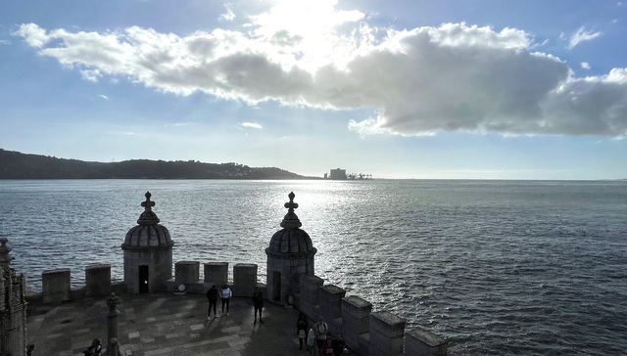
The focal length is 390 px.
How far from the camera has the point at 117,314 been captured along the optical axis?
10.0 m

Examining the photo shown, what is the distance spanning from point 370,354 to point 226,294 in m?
5.81

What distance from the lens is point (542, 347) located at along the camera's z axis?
2298 cm

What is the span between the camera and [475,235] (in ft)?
200

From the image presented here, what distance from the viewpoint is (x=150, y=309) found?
47.6 feet

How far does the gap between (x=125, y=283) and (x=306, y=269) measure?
7772 mm

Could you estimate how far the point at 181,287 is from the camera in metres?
16.1

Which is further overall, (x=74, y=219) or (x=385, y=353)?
(x=74, y=219)

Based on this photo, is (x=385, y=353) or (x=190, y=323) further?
(x=190, y=323)

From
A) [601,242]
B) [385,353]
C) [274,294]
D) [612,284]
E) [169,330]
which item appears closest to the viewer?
[385,353]

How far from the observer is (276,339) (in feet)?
40.3

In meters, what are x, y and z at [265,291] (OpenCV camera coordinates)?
(-1.96, 4.70, 15.95)

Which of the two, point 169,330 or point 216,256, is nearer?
point 169,330

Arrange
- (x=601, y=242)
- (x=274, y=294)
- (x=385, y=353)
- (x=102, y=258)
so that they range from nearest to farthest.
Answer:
1. (x=385, y=353)
2. (x=274, y=294)
3. (x=102, y=258)
4. (x=601, y=242)

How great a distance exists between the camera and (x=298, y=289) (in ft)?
49.7

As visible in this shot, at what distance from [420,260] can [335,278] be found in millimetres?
12191

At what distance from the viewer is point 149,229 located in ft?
53.7

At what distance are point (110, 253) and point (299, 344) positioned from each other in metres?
42.0

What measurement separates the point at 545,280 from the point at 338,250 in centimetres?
2373

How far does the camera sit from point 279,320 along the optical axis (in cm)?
1380

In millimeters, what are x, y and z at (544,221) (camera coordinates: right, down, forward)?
(46643, 8814, 78250)

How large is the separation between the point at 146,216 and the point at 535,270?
38.5m

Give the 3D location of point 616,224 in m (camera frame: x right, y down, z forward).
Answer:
(57.82, 8.87, 73.81)
